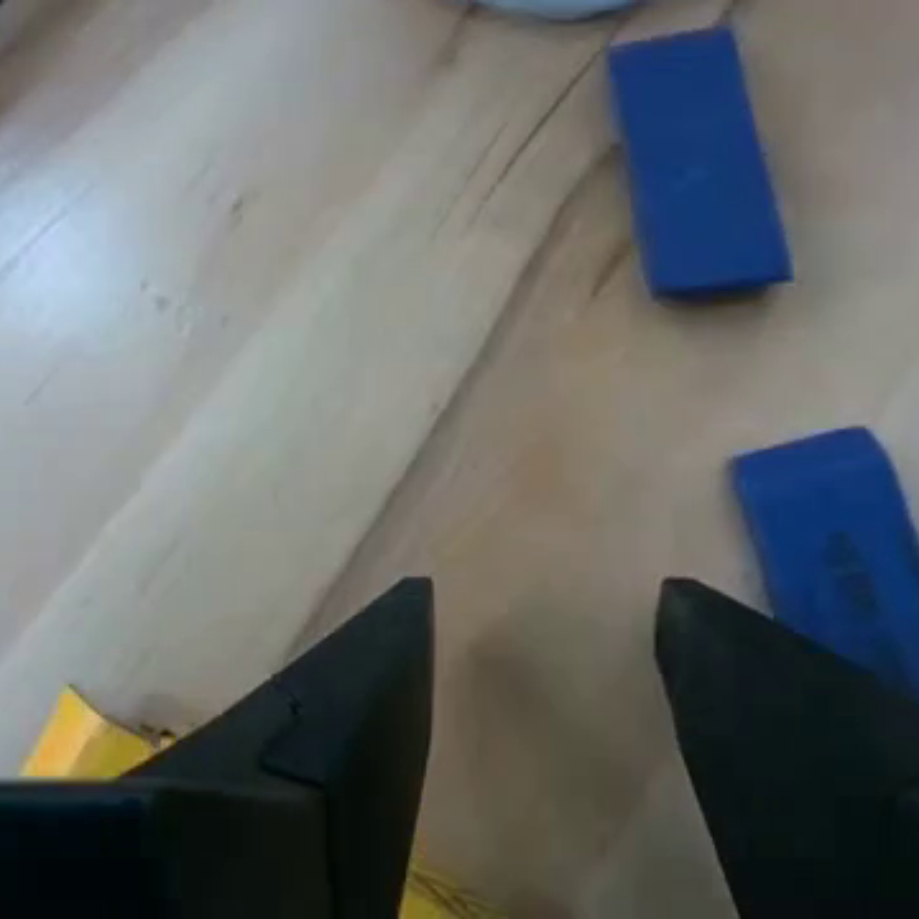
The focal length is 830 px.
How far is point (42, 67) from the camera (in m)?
0.17
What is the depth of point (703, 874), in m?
0.10
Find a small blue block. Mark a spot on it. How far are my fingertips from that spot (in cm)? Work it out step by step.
Where the fingertips would meet: pixel (551, 611), depth ~ 11.0 cm
Small blue block: pixel (713, 246), depth ~ 11.8 cm
Ahead = object depth - fingertip depth = 11.8 - 11.0 = 0.8 cm
Right of the fingertips ~ 2.4 cm
Down from the fingertips ~ -5.1 cm
Total distance = sqrt(ahead**2 + right**2 + down**2) = sqrt(0.8**2 + 2.4**2 + (-5.1)**2) = 5.7 cm
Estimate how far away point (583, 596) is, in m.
0.11
